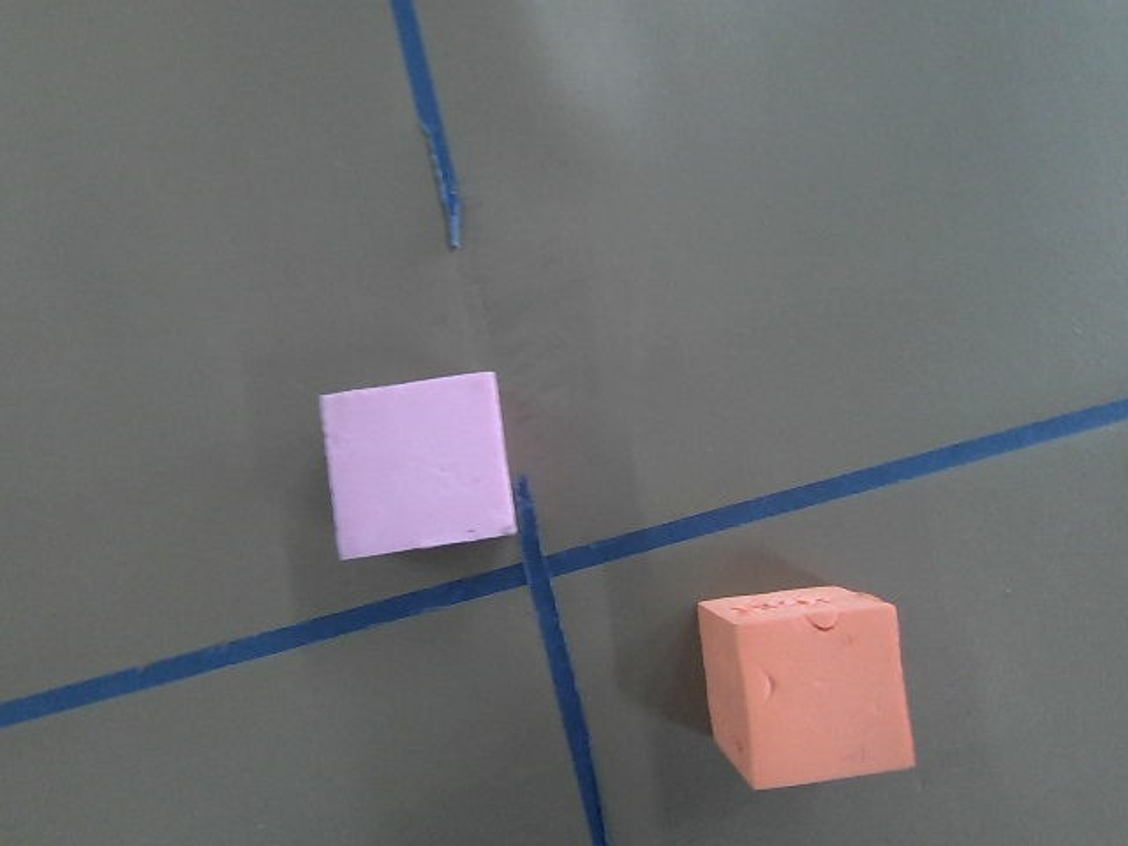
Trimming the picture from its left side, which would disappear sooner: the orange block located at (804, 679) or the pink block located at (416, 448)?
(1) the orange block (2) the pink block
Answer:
2
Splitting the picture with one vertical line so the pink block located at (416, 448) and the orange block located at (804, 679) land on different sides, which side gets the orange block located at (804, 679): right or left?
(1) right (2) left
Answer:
1
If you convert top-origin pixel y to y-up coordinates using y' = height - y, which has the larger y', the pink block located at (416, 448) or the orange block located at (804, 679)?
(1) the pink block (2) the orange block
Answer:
1
